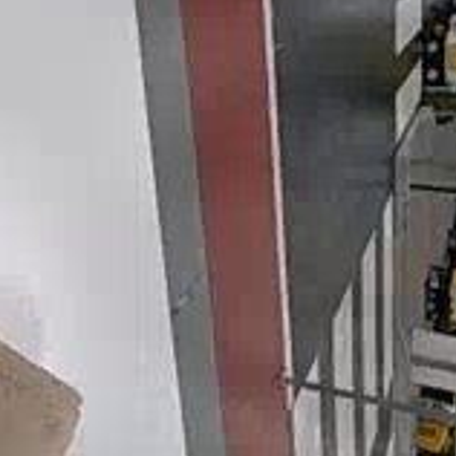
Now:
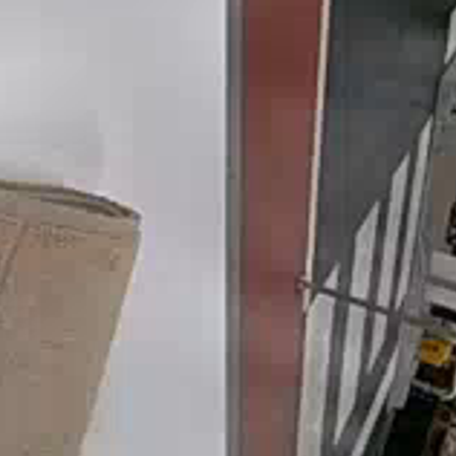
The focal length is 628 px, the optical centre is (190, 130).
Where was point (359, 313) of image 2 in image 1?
[347, 404]
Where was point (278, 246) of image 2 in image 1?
[254, 344]
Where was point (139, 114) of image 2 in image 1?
[76, 252]
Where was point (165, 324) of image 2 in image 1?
[121, 448]
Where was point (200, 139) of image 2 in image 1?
[138, 266]
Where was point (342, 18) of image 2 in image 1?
[290, 111]
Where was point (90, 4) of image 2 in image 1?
[22, 165]
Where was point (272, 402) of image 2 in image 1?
out of view
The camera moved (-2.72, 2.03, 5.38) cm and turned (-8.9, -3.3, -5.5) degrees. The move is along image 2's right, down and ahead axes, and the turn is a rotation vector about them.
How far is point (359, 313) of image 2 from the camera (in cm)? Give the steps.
In image 1: (347, 404)
Lens distortion: small
Without the rotation = (347, 404) rotated by (8.9, 3.3, 5.5) degrees = (355, 312)
Disparity in x = 355 − 359 = -4 px, too small to triangulate
Depth ≈ 527.3 cm
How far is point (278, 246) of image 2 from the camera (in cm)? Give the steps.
In image 1: (254, 344)
Lens distortion: small
Without the rotation = (254, 344) rotated by (8.9, 3.3, 5.5) degrees = (272, 248)
Disparity in x = 272 − 278 = -6 px, too small to triangulate
Depth ≈ 319.3 cm
